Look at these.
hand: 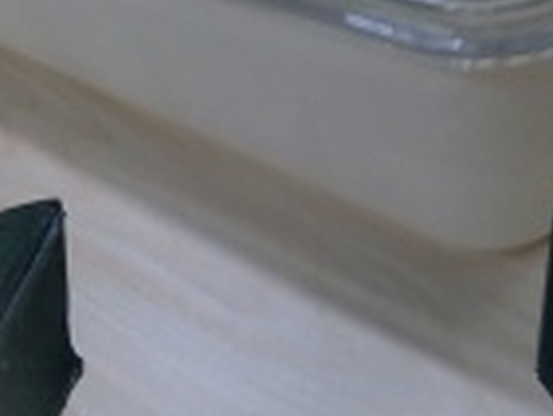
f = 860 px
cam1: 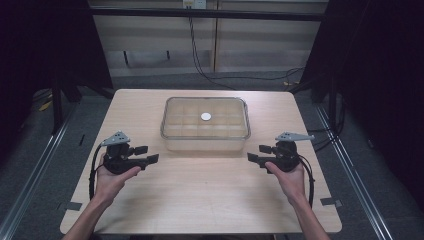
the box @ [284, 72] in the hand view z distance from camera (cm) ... 19.9
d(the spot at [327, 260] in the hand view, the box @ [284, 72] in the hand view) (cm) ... 5.5
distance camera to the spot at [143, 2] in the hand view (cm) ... 21.4
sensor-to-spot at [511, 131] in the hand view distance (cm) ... 17.8
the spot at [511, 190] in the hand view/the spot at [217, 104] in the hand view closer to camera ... spot at [511, 190] in the hand view
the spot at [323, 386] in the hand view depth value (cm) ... 20.5
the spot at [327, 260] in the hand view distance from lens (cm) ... 22.8
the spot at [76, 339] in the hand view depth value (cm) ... 23.1
